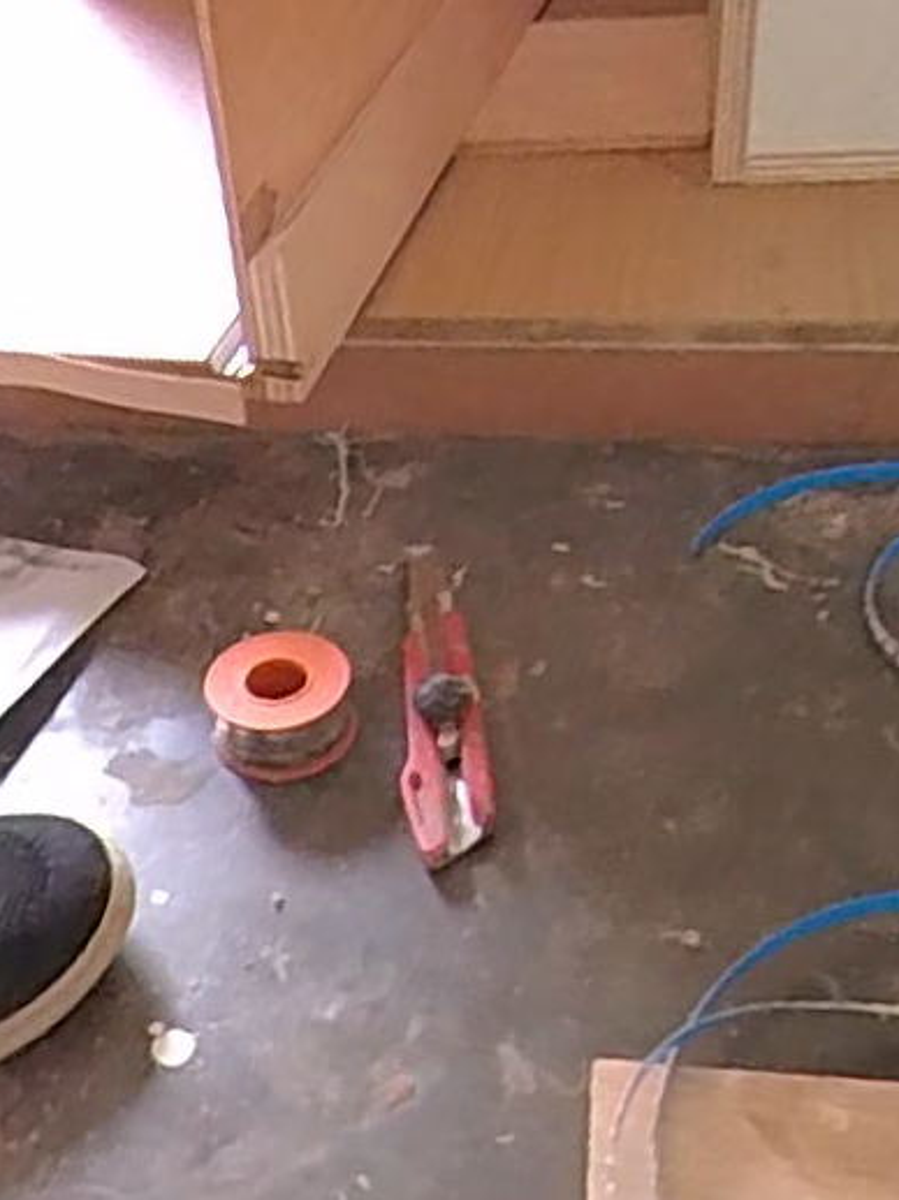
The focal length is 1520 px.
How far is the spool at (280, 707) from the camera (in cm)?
60.6
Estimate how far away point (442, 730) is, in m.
0.602
